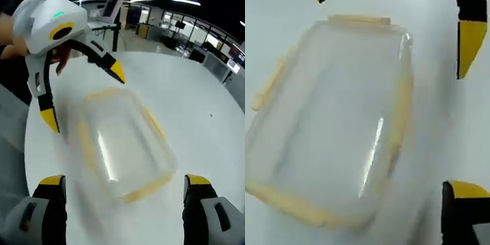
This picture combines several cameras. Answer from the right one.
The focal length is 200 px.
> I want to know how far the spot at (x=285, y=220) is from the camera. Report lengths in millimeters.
170mm.
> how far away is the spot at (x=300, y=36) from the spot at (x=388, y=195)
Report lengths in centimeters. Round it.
26cm.
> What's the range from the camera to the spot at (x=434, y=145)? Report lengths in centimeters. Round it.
19cm.
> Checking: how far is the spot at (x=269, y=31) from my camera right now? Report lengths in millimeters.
295mm.
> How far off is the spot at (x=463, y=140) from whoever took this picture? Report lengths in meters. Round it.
0.19m.
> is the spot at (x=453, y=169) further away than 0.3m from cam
No.
